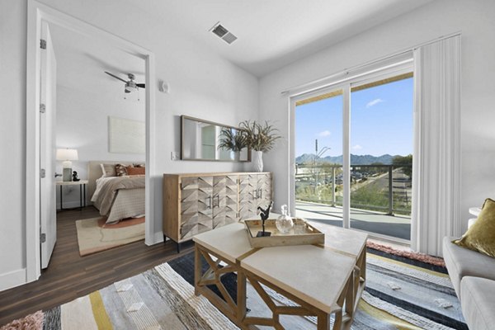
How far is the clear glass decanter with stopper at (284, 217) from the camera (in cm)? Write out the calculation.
Edges: (281, 206), (291, 231)
True span ≈ 19.3 cm
Span in pixels = √((291 − 281)² + (231 − 206)²) = 27 px
Focal length ≈ 190 px
Depth = focal length × true span / span in pixels = 190 × 19.3 / 27 = 135.8 cm
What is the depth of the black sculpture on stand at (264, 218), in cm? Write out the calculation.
Edges: (270, 201), (268, 236)
True span ≈ 23.3 cm
Span in pixels = √((270 − 268)² + (236 − 201)²) = 35 px
Depth = focal length × true span / span in pixels = 190 × 23.3 / 35 = 126.5 cm
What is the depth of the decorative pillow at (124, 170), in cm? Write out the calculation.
Edges: (115, 166), (132, 166)
True span ≈ 40.8 cm
Span in pixels = 132 − 115 = 17 px
Depth = focal length × true span / span in pixels = 190 × 40.8 / 17 = 456.0 cm
